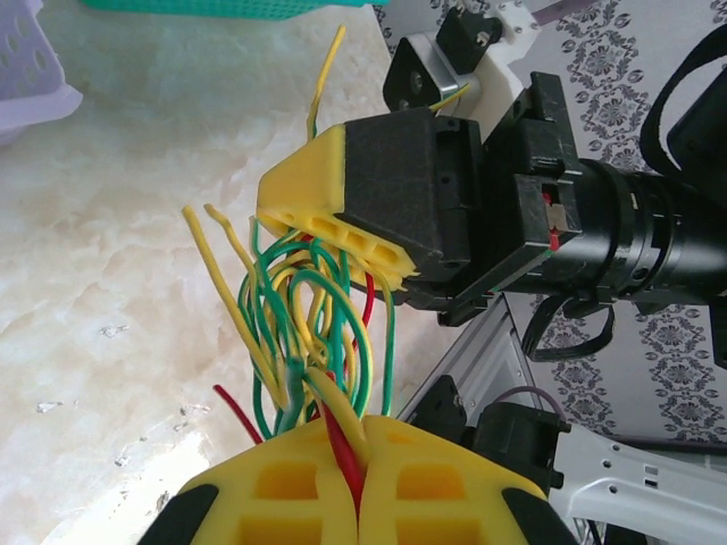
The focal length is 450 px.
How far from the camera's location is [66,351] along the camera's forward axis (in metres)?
0.252

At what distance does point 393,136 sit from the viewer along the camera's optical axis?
156mm

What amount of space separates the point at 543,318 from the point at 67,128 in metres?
0.288

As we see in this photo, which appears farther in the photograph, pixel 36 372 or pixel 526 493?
pixel 36 372

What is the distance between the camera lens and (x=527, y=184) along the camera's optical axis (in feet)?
0.440

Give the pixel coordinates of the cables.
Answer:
(306, 307)

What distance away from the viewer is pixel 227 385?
0.324 m

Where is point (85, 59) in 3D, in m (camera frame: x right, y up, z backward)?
(-0.173, 0.138, -0.282)

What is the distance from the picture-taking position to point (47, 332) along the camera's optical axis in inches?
9.68

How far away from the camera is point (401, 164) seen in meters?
0.153

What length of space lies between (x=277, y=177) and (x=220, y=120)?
224 millimetres

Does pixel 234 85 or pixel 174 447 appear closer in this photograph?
pixel 174 447

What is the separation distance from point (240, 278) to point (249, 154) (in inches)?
4.13

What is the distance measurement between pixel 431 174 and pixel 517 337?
610mm

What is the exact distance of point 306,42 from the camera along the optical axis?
0.441m

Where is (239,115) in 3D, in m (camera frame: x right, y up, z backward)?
(-0.096, 0.133, -0.367)

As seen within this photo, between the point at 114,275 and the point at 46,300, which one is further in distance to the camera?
the point at 114,275

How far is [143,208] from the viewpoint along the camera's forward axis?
29.7cm
